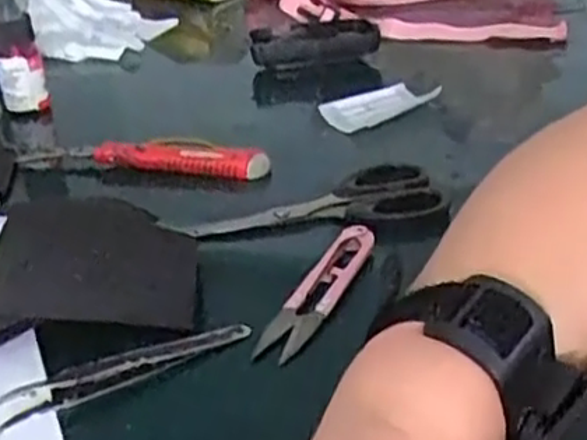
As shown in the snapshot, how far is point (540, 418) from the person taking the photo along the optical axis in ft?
0.88

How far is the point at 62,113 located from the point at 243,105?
0.18m

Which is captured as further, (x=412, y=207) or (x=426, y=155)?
(x=426, y=155)

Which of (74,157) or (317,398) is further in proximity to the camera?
(74,157)

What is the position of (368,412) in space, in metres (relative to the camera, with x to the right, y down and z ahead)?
(0.022, 0.057, 0.247)

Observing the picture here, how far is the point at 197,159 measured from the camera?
1.726ft

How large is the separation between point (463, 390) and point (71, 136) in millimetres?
585

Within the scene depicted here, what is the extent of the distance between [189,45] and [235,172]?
453 millimetres

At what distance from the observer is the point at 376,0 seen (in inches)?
33.61

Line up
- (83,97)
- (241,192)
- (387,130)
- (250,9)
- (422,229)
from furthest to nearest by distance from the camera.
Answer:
(250,9) > (83,97) > (387,130) > (241,192) > (422,229)

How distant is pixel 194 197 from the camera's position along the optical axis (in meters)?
0.54

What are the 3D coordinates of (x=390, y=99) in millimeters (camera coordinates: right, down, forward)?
(71, -87, 604)

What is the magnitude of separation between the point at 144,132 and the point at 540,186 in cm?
49.3

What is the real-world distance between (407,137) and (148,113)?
10.16 inches

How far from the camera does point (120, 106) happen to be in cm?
75.6

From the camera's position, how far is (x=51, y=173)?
0.56 m

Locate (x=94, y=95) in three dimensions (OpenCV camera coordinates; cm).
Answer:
(-17.4, -11.0, 75.2)

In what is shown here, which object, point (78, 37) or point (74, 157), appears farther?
point (78, 37)

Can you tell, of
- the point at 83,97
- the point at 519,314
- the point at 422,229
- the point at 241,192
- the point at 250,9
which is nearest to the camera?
the point at 519,314

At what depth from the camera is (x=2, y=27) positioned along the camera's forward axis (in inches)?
24.33

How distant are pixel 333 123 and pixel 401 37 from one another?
201 millimetres

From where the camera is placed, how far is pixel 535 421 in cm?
26.7

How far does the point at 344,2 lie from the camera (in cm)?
83.9
